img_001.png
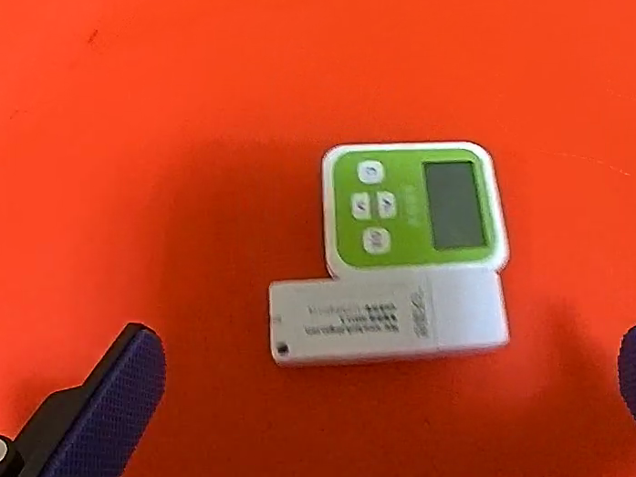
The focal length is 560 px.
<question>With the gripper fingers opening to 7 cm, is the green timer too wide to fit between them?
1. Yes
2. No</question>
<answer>2</answer>
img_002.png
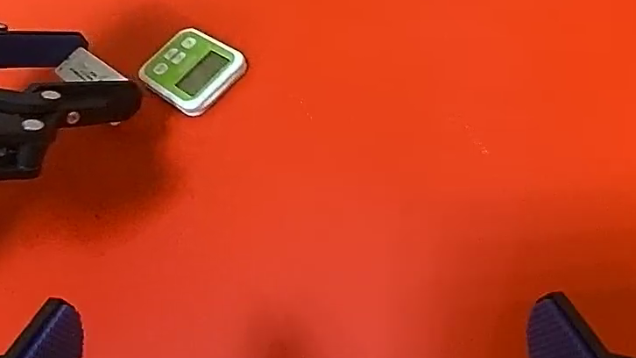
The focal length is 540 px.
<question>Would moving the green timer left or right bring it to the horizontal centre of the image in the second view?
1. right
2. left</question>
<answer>1</answer>
